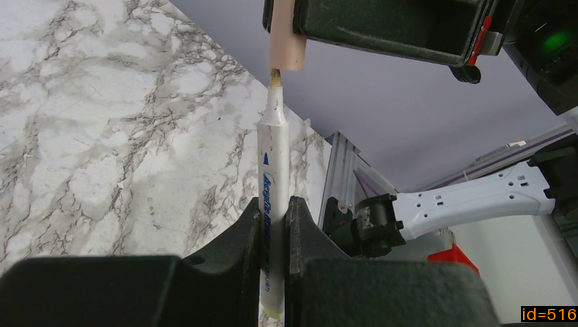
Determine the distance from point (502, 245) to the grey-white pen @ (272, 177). 102.2 in
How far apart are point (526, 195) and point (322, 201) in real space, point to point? 13.1 in
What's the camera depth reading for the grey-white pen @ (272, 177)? 4.4 in
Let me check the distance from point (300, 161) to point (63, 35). 16.7 in
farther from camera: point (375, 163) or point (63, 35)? point (375, 163)
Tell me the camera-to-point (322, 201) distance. 23.8 in
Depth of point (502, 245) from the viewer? 83.6 in
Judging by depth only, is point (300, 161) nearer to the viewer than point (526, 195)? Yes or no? no
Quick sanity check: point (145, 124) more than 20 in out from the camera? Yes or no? no
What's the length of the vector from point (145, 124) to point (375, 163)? 23.2 in
